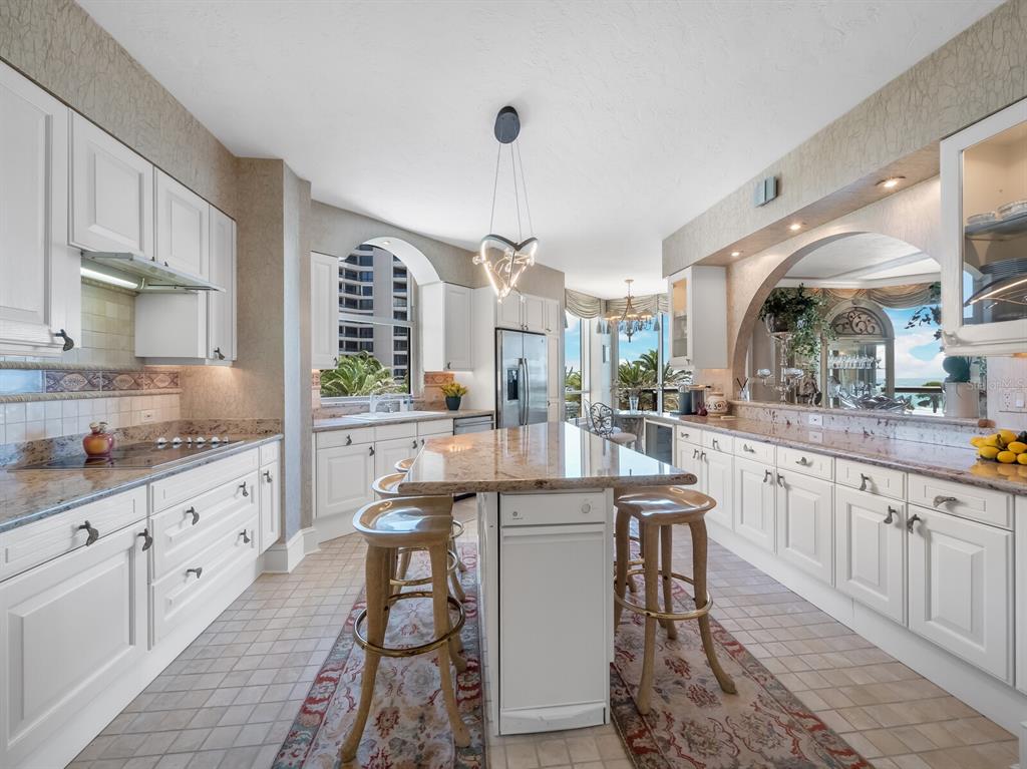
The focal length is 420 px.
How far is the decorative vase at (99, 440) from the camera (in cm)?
211.6
